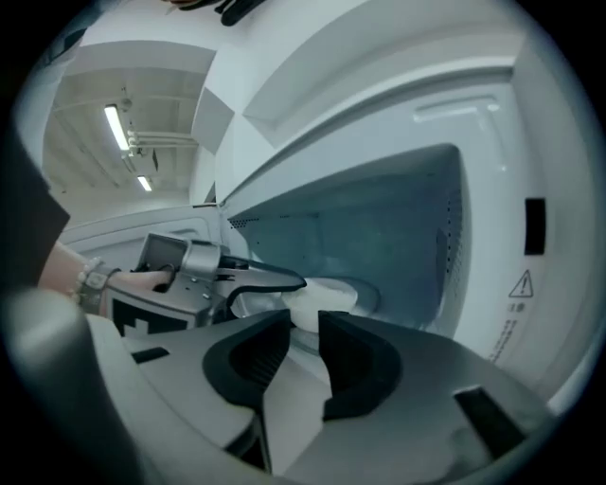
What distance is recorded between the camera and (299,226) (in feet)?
1.184

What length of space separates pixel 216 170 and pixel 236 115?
1.141 ft

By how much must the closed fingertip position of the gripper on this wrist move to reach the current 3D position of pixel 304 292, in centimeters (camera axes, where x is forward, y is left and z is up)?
(6.3, -0.7, -0.9)

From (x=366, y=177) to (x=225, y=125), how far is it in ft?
2.436

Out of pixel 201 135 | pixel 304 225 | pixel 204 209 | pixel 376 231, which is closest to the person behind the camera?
pixel 204 209

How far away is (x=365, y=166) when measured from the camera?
66 mm

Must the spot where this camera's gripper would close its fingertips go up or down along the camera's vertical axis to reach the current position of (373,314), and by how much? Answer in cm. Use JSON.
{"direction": "down", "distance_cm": 5.8}

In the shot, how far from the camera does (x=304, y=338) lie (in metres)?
0.162

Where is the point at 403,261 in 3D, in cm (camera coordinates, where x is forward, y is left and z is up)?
(25.1, -19.8, -4.0)

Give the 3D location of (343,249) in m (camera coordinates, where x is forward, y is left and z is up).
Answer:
(0.360, -0.099, -0.020)

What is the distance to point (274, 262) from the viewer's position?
0.314m

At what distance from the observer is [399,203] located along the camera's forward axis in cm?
24.5

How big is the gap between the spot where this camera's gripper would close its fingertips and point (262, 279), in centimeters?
5.0

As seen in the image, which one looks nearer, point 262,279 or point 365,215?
point 262,279

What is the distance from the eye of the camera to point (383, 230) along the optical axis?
0.279 metres

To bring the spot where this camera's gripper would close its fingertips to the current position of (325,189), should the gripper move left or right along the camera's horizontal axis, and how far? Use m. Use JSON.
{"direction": "right", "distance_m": 0.024}

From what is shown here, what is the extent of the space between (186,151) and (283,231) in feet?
11.477

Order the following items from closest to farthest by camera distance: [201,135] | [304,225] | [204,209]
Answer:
[204,209] → [304,225] → [201,135]

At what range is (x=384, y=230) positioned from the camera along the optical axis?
27.6 cm

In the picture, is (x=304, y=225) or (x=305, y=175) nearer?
(x=305, y=175)

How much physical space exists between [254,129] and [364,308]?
699mm

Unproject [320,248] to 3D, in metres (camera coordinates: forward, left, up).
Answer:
(0.400, -0.045, -0.019)

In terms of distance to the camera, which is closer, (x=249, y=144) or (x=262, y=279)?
(x=262, y=279)

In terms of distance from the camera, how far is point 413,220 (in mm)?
230

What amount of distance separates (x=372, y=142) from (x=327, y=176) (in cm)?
3.1

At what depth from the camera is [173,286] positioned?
7.0 cm

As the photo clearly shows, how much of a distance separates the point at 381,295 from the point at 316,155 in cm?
24.9
